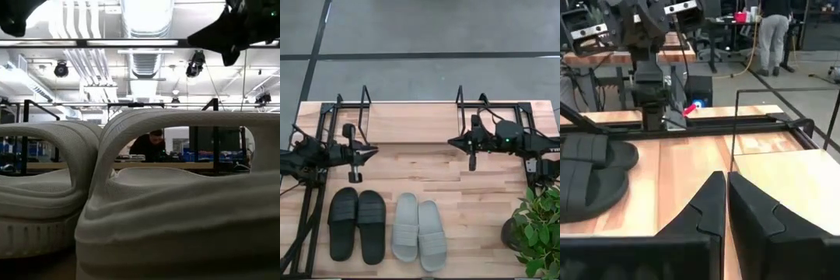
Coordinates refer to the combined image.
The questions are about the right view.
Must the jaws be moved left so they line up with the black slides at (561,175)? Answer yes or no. Yes
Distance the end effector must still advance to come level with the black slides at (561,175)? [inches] 10.7 inches
